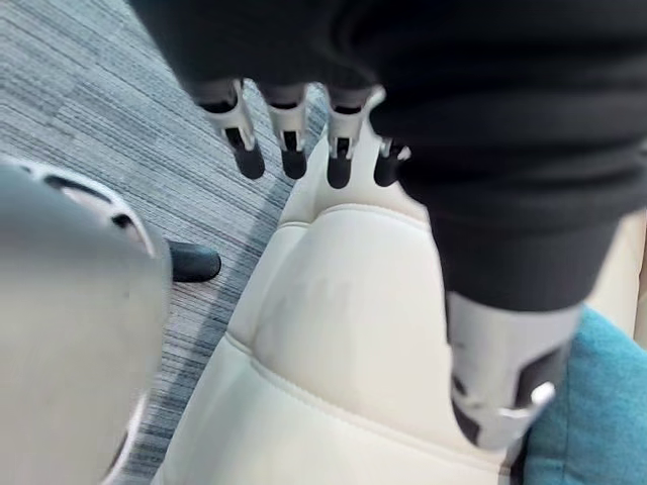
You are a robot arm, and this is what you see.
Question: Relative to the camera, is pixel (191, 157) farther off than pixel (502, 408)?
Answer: Yes

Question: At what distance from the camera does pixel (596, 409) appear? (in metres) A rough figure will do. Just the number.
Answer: 0.28

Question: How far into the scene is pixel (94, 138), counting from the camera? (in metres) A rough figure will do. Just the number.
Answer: 0.50

